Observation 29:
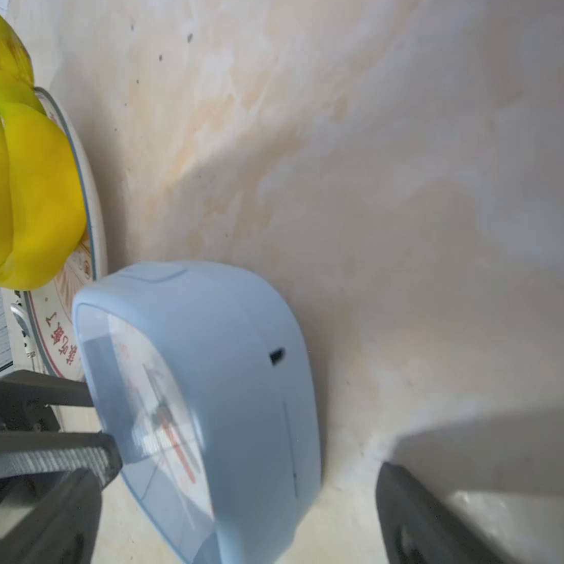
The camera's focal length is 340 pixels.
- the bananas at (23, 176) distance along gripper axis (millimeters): 119
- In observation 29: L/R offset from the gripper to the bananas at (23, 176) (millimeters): 116 to the left
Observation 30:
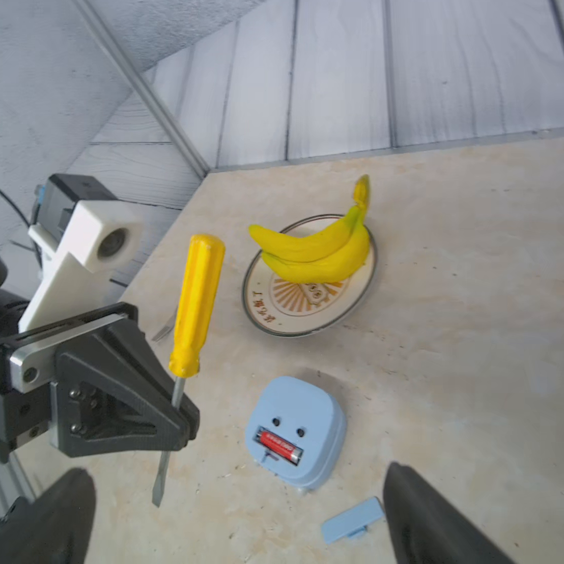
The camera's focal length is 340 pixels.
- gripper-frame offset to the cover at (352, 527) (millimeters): 97 to the right, then 229 down, then 115 forward
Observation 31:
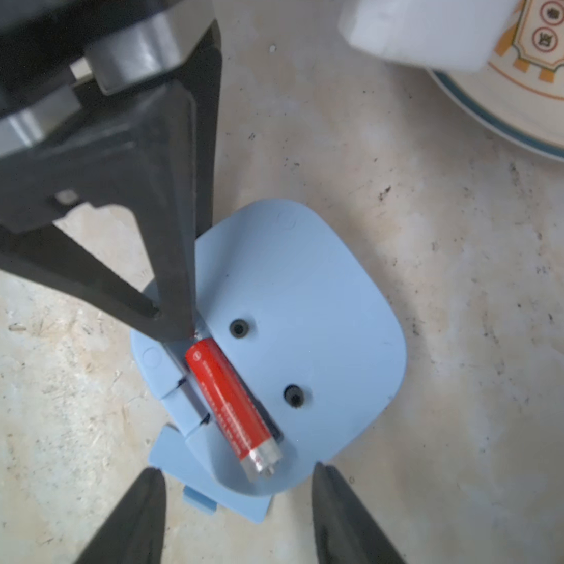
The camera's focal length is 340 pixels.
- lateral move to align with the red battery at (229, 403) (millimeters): 5 to the left
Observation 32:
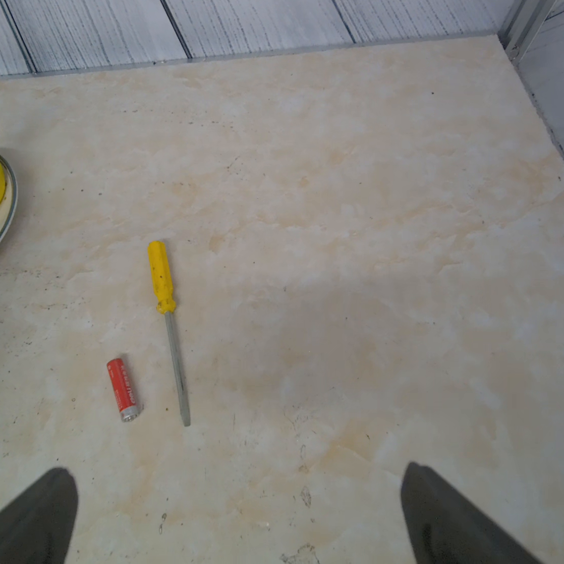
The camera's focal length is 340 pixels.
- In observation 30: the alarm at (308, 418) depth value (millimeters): 337
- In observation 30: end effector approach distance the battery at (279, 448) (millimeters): 169
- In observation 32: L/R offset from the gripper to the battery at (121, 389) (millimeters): 96 to the left
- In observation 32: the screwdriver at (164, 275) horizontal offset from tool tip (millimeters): 72 to the left
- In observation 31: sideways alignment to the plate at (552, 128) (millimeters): 138 to the right
